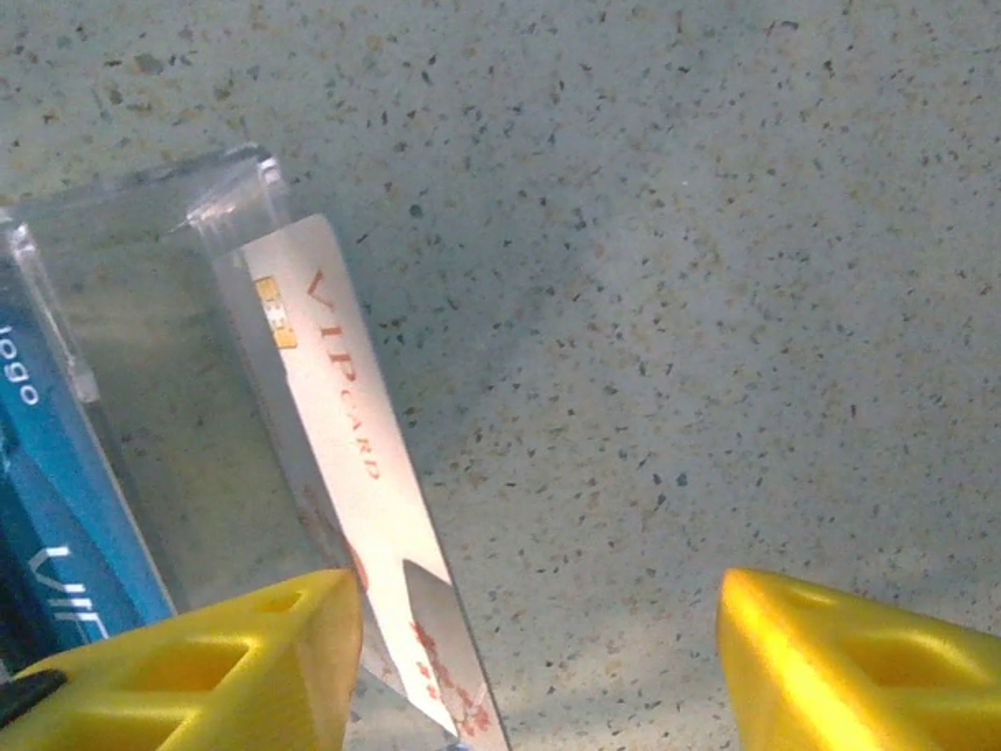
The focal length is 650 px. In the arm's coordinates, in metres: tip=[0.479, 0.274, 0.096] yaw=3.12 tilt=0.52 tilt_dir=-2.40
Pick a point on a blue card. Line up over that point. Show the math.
Blue card: at (58, 522)
Going straight down, the gripper lands at: (418, 468)
Gap right in the image ≈ -0.066 m
Gap up in the image ≈ 0.011 m (measured parallel to the ground, though from here the point appears below the landing spot)
Image right, in the arm's axes = (cos(yaw), sin(yaw)) = (cos(3.12), sin(3.12)) = (-1.000, 0.022)
Image up, in the arm's axes = (-sin(yaw), cos(yaw)) = (-0.022, -1.000)
Move = gap right * image right + gap up * image up = -0.066 * (-1.000, 0.022) + 0.011 * (-0.022, -1.000) = (0.066, -0.012) m
Target = tip + move = (0.479, 0.274) + (0.066, -0.012) = (0.545, 0.262) m
Length of the move = sqrt(0.066^2 + (-0.012)^2) = 0.067 m
Lined up already (within 0.02 m)? 0.067 >= 0.02, so no
